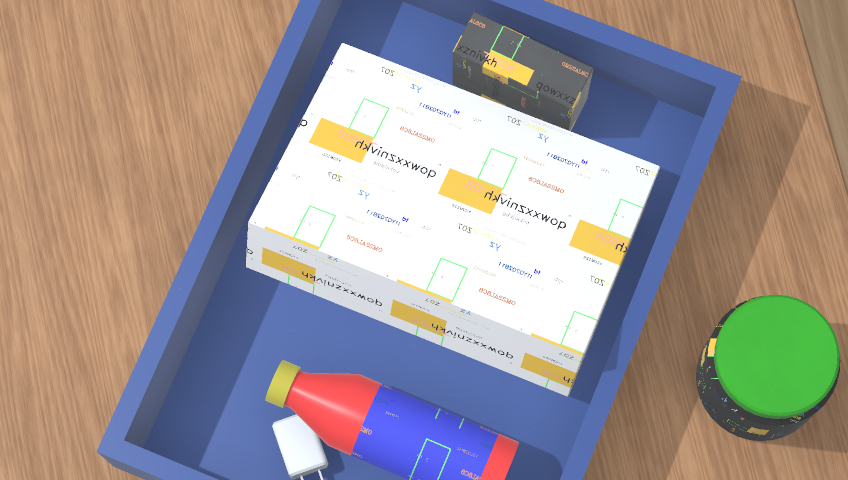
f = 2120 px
<question>Checking: how far is the bottle near (391, 427) from my camera right now? Roughly is fine. Reply in plain English.</question>
<answer>The depth of the bottle near (391, 427) is 1.4 metres.</answer>
<question>is the camera less than 0.66 metres away from the box near (520, 72)</question>
<answer>Nope</answer>
<question>Distance of pixel (411, 31) from the lens? Roughly is fine. Reply in plain English.</question>
<answer>Seen from the camera, pixel (411, 31) lies at a depth of 1.5 metres.</answer>
<question>What's the length of the vector from pixel (243, 302) to the plug near (299, 447)? Roughly is fine. Reply in plain English.</question>
<answer>In the real scene, pixel (243, 302) and the plug near (299, 447) are separated by 0.1 metres, point to point.</answer>
<question>How far off is pixel (411, 31) from the jar near (768, 367)? Roughly is fine. Reply in plain English.</question>
<answer>The jar near (768, 367) and pixel (411, 31) sit about 0.4 metres from each other.</answer>
<question>Guess how far pixel (749, 34) is from the lens. Roughly is fine. Reply in plain English.</question>
<answer>Along the camera's viewing axis, pixel (749, 34) is 1.5 metres out.</answer>
<question>From the camera, how far is pixel (821, 362)? Roughly is fine. Reply in plain English.</question>
<answer>In this image, the depth of pixel (821, 362) is roughly 1.4 metres.</answer>
